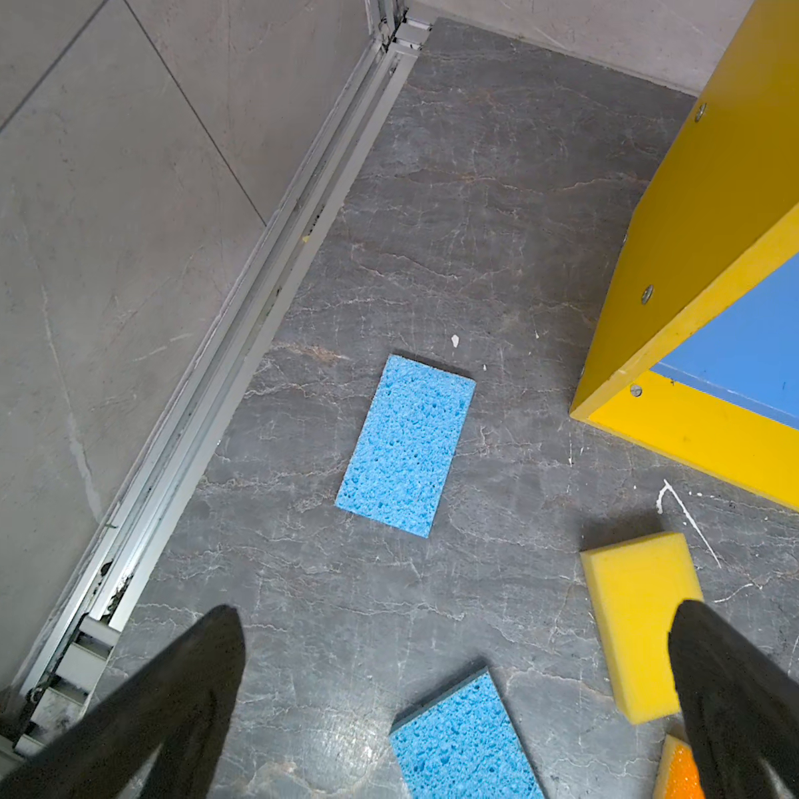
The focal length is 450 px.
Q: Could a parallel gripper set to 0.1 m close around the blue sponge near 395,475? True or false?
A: true
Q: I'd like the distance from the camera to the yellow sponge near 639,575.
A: 30.9 cm
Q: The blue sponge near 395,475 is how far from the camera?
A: 34.4 cm
